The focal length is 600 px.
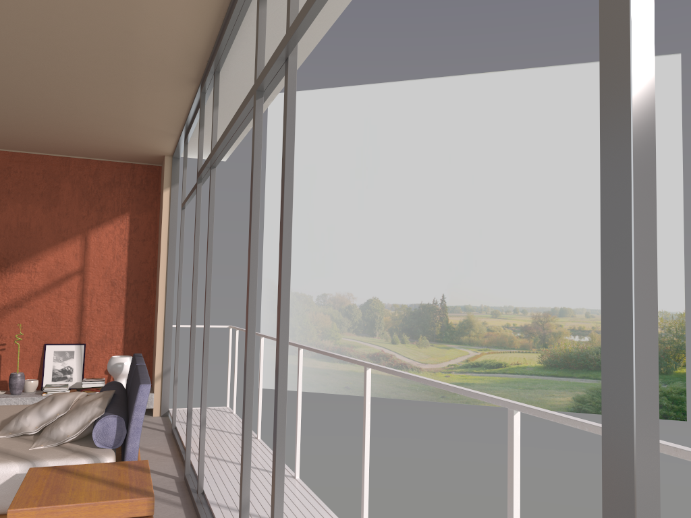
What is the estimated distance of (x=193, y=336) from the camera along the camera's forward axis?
185 inches

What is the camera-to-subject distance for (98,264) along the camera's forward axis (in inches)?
297

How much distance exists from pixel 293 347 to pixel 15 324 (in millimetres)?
18048

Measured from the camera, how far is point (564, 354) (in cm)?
2148

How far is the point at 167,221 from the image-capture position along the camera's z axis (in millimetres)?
7311

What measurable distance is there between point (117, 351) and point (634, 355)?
7.68 meters

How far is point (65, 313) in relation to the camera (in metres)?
7.37

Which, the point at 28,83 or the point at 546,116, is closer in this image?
the point at 28,83

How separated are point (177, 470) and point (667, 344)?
65.2 ft

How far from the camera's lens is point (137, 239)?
25.3 ft

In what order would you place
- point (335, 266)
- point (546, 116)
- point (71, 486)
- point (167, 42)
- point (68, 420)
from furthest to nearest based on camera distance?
point (335, 266), point (546, 116), point (167, 42), point (68, 420), point (71, 486)

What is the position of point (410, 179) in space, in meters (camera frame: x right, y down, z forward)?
(2.59, -3.18, 23.81)

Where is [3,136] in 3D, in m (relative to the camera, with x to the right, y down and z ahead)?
(-3.79, -1.36, 6.64)

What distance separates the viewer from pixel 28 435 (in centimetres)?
362

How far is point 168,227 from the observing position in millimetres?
7310

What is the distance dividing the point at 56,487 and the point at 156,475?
2242 mm

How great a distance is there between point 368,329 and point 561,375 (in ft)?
24.2

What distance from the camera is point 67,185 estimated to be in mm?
7472

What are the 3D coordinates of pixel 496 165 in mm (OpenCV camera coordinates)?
(5755, -3551, 22735)

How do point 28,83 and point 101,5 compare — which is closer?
point 101,5

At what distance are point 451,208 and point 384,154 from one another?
3.57 meters

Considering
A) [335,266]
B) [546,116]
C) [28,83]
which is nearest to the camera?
[28,83]

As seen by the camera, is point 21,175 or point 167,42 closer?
point 167,42
